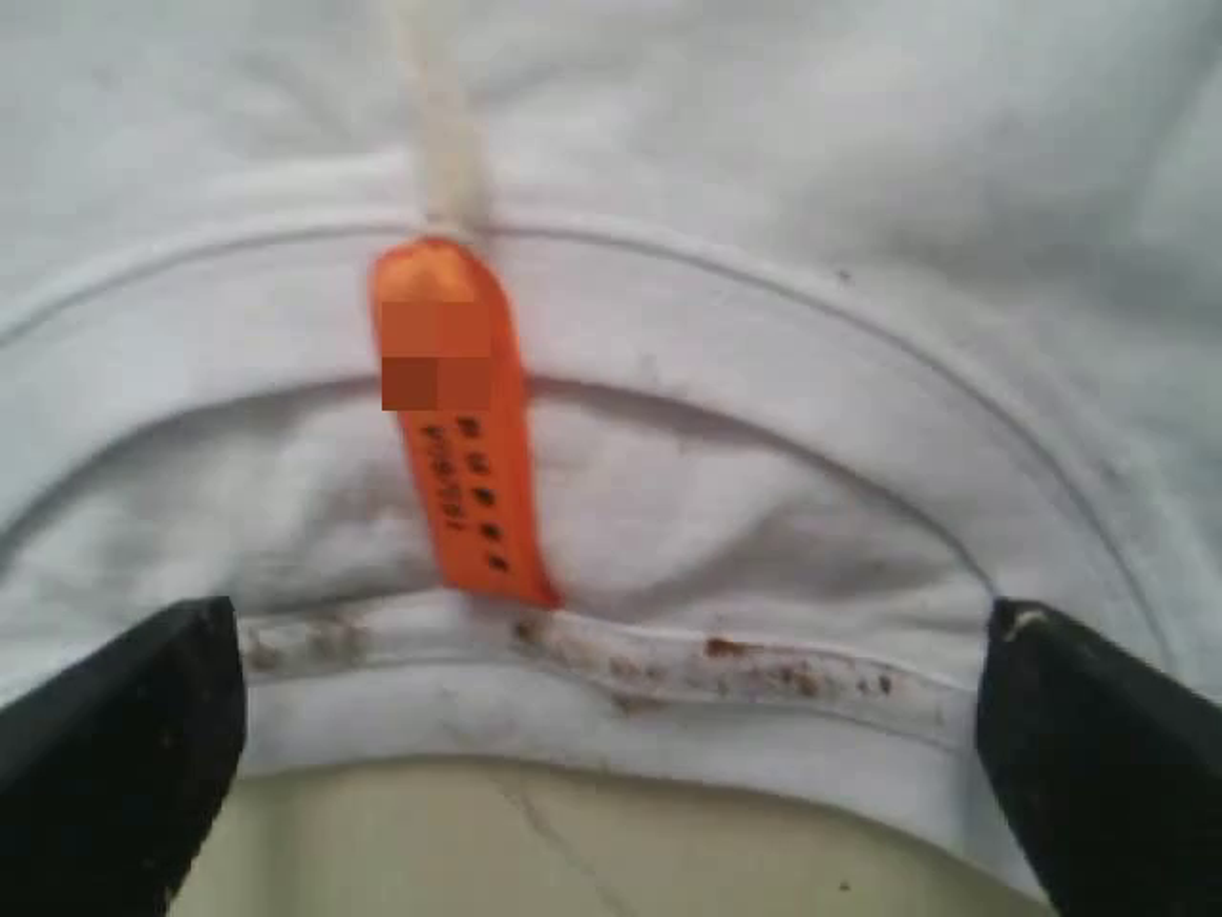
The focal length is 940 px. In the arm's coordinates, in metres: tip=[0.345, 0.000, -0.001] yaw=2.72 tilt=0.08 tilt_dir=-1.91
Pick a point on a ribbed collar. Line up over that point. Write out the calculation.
Ribbed collar: pixel (629, 669)
Where the gripper would land: (619, 624)
Gap right in the picture ≈ 0.002 m
Gap up in the picture ≈ -0.007 m
Picture right, in the arm's axes = (cos(yaw), sin(yaw)) = (cos(2.72), sin(2.72)) = (-0.912, 0.409)
Picture up, in the arm's axes = (-sin(yaw), cos(yaw)) = (-0.409, -0.912)
Move = gap right · picture right + gap up · picture up = 0.002 · (-0.912, 0.409) + (-0.007) · (-0.409, -0.912) = (0.001, 0.007) m
Goal = tip + move = (0.345, 0.000) + (0.001, 0.007) = (0.346, 0.007) m
Distance to move = √(0.001² + 0.007²) = 0.007 m
Lined up to begin with (within 0.02 m)? 0.007 < 0.02, so yes
